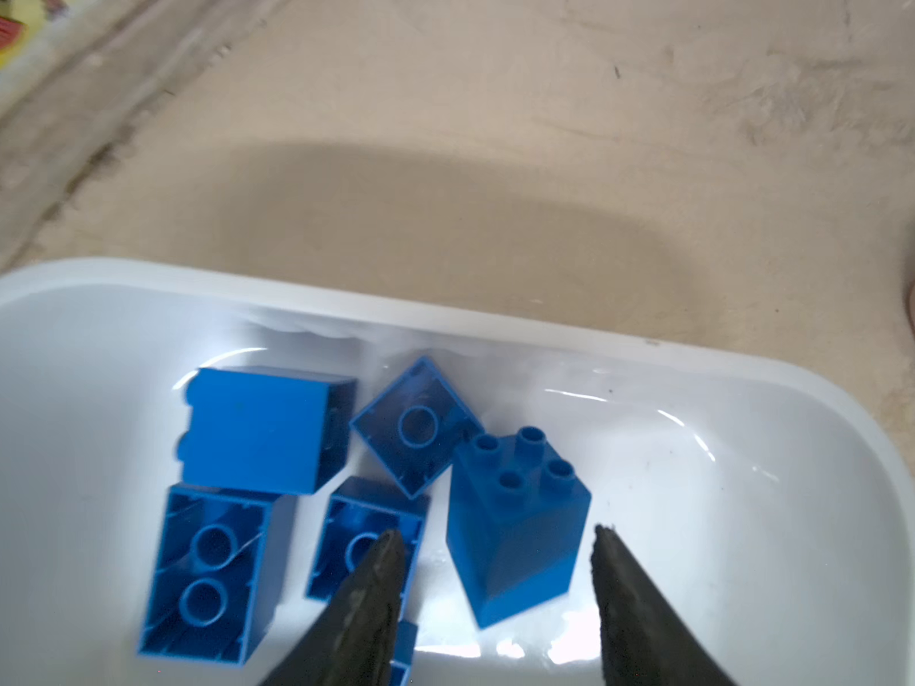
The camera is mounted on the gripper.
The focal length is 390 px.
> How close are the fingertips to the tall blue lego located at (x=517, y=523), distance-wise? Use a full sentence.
Measured from the fingertips, the tall blue lego located at (x=517, y=523) is 0.9 cm away.
